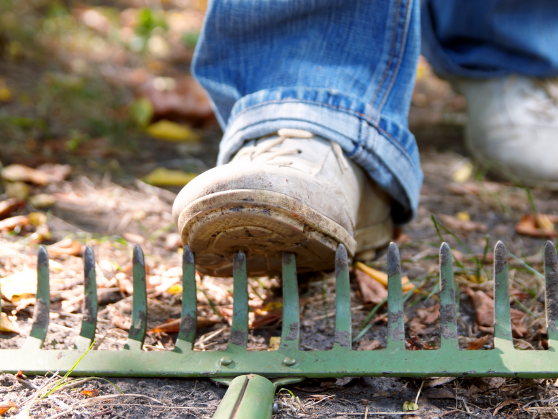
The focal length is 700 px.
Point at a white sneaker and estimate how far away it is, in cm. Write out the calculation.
Pixel: (282, 207)
Edges: (174, 219), (386, 195)
Size in the image = √((386 - 174)² + (219 - 195)²) = 213 px
Physical size ≈ 12.4 cm
Distance from the camera = focal length × physical size / size in the image = 700 × 12.4 / 213 = 40.8 cm
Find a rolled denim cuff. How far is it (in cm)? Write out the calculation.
Pixel: (336, 127)
Edges: (238, 101), (421, 170)
Size in the image = √((421 - 238)² + (170 - 101)²) = 196 px
Physical size ≈ 13.1 cm
Distance from the camera = focal length × physical size / size in the image = 700 × 13.1 / 196 = 46.8 cm
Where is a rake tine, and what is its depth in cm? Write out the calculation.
Pixel: (501, 301)
Edges: (498, 240), (502, 348)
Size in the image = √((502 - 498)² + (348 - 240)²) = 108 px
Physical size ≈ 6.1 cm
Distance from the camera = focal length × physical size / size in the image = 700 × 6.1 / 108 = 39.5 cm
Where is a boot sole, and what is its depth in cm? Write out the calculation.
Pixel: (259, 233)
Edges: (178, 226), (355, 242)
Size in the image = √((355 - 178)² + (242 - 226)²) = 178 px
Physical size ≈ 10.1 cm
Distance from the camera = focal length × physical size / size in the image = 700 × 10.1 / 178 = 39.7 cm
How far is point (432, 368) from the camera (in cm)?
37.8
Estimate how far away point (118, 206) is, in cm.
59.1
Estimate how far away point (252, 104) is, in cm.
47.7
